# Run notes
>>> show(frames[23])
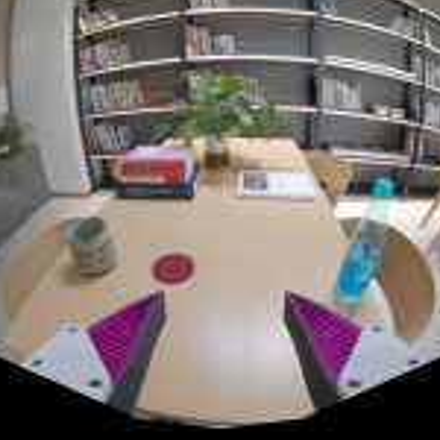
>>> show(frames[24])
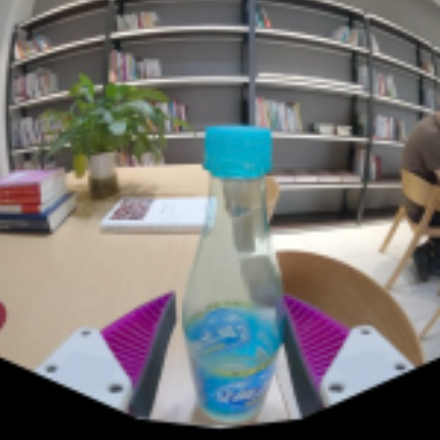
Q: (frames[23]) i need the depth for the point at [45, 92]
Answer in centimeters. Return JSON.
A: {"result_cm": 182.7}
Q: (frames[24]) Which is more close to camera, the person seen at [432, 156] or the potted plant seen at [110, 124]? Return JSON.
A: {"result": "potted plant"}
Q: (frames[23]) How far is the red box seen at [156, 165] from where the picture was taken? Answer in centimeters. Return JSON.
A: {"result_cm": 72.4}
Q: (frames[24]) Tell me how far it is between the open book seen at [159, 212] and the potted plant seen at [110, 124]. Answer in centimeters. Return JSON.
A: {"result_cm": 24.5}
